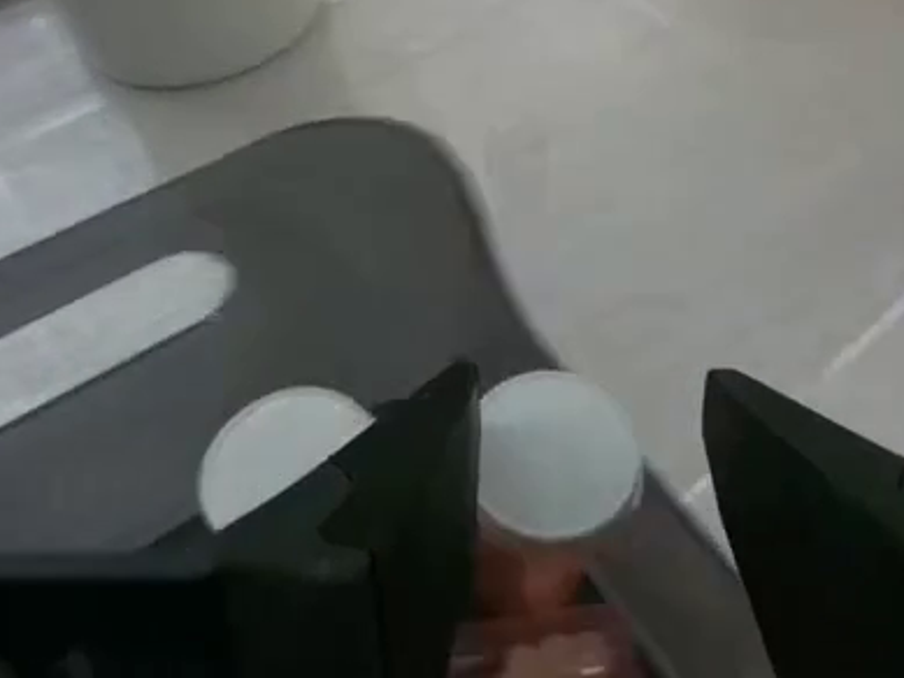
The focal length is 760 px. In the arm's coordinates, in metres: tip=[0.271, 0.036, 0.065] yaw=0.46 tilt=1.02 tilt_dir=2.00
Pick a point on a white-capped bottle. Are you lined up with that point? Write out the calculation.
White-capped bottle: pixel (554, 467)
Spot straight below the gripper: (594, 407)
Gap right in the picture ≈ -0.006 m
Gap up in the picture ≈ -0.009 m
Picture right, in the arm's axes = (cos(yaw), sin(yaw)) = (cos(0.46), sin(0.46)) = (0.896, 0.444)
Picture up, in the arm's axes = (-sin(yaw), cos(yaw)) = (-0.444, 0.896)
Move = gap right * picture right + gap up * picture up = -0.006 * (0.896, 0.444) + (-0.009) * (-0.444, 0.896) = (-0.001, -0.011) m
Target = tip + move = (0.271, 0.036) + (-0.001, -0.011) = (0.270, 0.025) m
Length of the move = sqrt((-0.001)^2 + (-0.011)^2) = 0.011 m
Lined up (within 0.02 m)? 0.011 < 0.02, so yes
